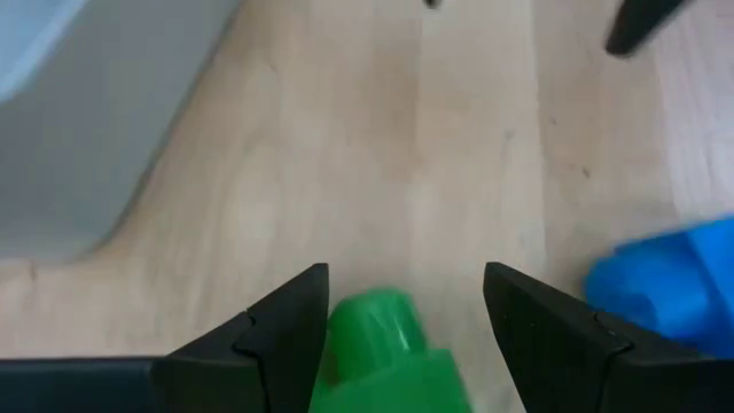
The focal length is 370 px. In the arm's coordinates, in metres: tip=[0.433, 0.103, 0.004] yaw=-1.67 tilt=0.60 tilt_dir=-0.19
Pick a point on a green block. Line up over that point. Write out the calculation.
Green block: pixel (384, 351)
Spot straight below the gripper: (403, 275)
Offset right in the image ≈ -0.006 m
Offset up in the image ≈ -0.020 m
Image right, in the arm's axes = (cos(yaw), sin(yaw)) = (cos(-1.67), sin(-1.67)) = (-0.099, -0.995)
Image up, in the arm's axes = (-sin(yaw), cos(yaw)) = (0.995, -0.099)
Move = offset right × image right + offset up × image up = -0.006 × (-0.099, -0.995) + (-0.020) × (0.995, -0.099) = (-0.019, 0.008) m
New position = tip + move = (0.433, 0.103) + (-0.019, 0.008) = (0.414, 0.111) m
Distance to move = √((-0.019)² + 0.008²) = 0.021 m
Lined up to begin with (within 0.02 m)? 0.021 ≥ 0.02, so no
